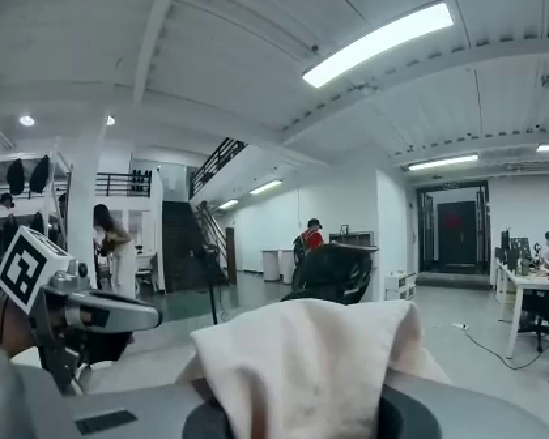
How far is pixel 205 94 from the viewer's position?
234.9 centimetres

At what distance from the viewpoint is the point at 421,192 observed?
446.4 cm

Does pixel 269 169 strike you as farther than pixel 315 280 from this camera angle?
Yes

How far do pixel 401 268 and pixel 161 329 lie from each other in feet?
13.90

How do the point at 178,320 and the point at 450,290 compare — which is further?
the point at 450,290

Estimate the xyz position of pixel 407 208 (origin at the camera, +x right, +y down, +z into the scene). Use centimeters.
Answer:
(310.4, -38.3, 404.1)

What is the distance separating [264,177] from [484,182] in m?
5.41

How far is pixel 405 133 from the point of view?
8.993 feet

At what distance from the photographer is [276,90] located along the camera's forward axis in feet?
7.50

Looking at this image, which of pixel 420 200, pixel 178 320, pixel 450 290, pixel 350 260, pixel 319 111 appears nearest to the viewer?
pixel 350 260

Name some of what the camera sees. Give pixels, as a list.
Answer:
- cloth (302, 373)

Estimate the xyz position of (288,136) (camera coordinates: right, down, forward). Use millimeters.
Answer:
(176, -1278, 3024)

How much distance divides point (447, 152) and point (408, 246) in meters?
2.35

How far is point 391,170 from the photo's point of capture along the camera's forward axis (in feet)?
11.63

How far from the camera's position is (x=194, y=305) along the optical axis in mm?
2704

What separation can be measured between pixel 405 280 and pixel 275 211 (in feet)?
11.56

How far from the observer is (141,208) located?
6.34 m

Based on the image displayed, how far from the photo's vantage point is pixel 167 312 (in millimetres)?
2367
